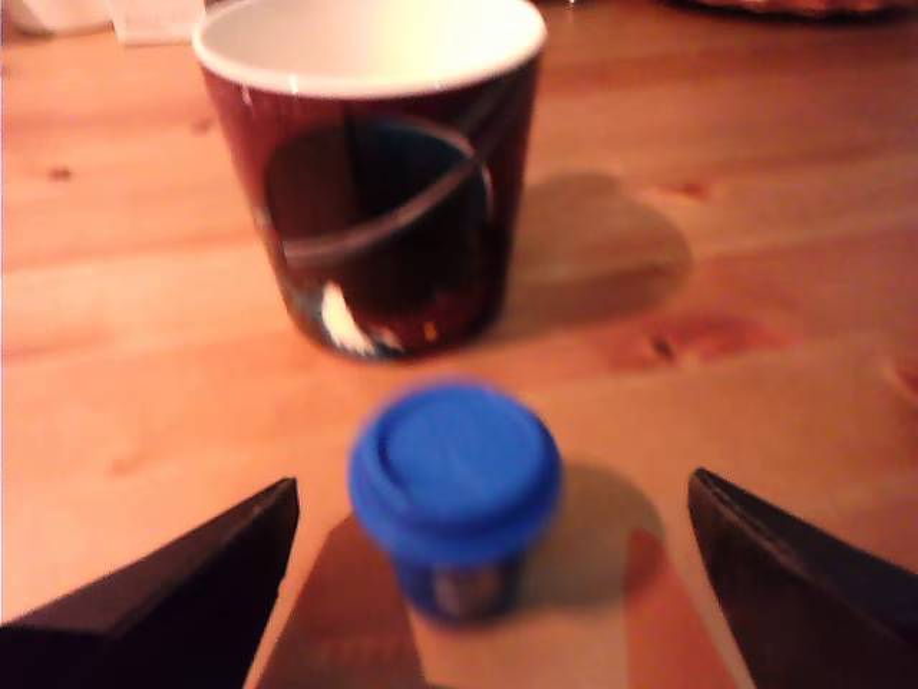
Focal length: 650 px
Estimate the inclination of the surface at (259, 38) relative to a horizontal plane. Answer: 76 deg
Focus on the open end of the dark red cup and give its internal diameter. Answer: 0.08 meters
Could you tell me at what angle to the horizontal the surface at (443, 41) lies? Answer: 83 deg
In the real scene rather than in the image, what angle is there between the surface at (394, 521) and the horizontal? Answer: 63 deg
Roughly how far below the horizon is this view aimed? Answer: 42 deg
